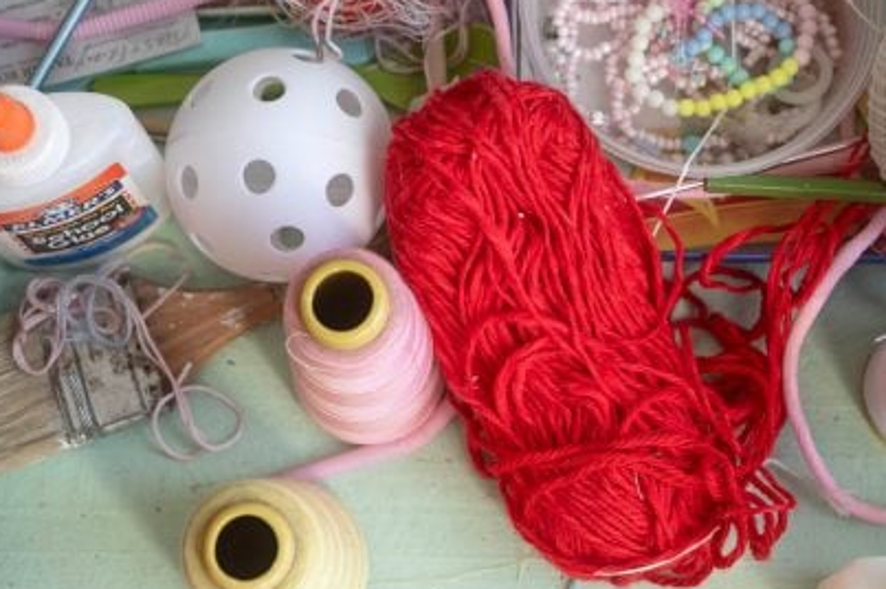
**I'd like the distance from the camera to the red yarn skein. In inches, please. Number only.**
27.9

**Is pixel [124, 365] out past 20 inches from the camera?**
yes

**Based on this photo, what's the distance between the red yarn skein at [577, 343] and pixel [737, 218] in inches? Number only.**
3.7

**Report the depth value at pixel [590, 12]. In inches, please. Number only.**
31.4

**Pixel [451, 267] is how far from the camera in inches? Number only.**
27.9

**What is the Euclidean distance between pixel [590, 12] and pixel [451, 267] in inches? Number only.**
5.1

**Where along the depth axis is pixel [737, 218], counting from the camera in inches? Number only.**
30.5

